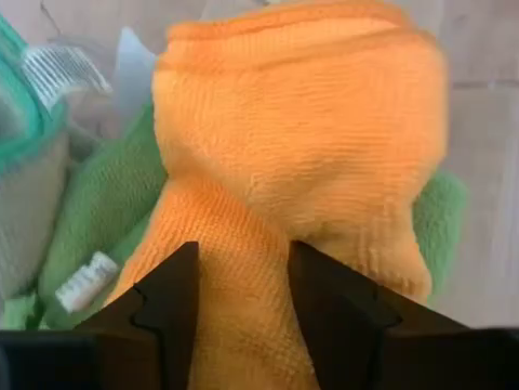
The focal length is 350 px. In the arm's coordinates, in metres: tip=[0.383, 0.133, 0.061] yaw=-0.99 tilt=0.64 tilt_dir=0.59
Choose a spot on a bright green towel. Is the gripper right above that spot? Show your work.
Bright green towel: pixel (108, 217)
Where the gripper would land: (245, 258)
Error right in the image ≈ -0.047 m
Error up in the image ≈ 0.015 m
Image right, in the arm's axes = (cos(yaw), sin(yaw)) = (cos(-0.99), sin(-0.99)) = (0.549, -0.836)
Image up, in the arm's axes = (-sin(yaw), cos(yaw)) = (0.836, 0.549)
Move = error right × image right + error up × image up = -0.047 × (0.549, -0.836) + 0.015 × (0.836, 0.549) = (-0.013, 0.048) m
Target = tip + move = (0.383, 0.133) + (-0.013, 0.048) = (0.370, 0.181) m
Length of the move = √((-0.013)² + 0.048²) = 0.050 m
Lined up (within 0.02 m)? 0.050 ≥ 0.02, so no
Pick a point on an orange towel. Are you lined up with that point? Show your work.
Orange towel: pixel (298, 141)
Where the gripper would land: (245, 258)
Error right in the image ≈ 0.013 m
Error up in the image ≈ 0.026 m
Image right, in the arm's axes = (cos(yaw), sin(yaw)) = (cos(-0.99), sin(-0.99)) = (0.549, -0.836)
Image up, in the arm's axes = (-sin(yaw), cos(yaw)) = (0.836, 0.549)
Move = error right × image right + error up × image up = 0.013 × (0.549, -0.836) + 0.026 × (0.836, 0.549) = (0.029, 0.003) m
Target = tip + move = (0.383, 0.133) + (0.029, 0.003) = (0.412, 0.136) m
Length of the move = √(0.029² + 0.003²) = 0.029 m
Lined up (within 0.02 m)? 0.029 ≥ 0.02, so no
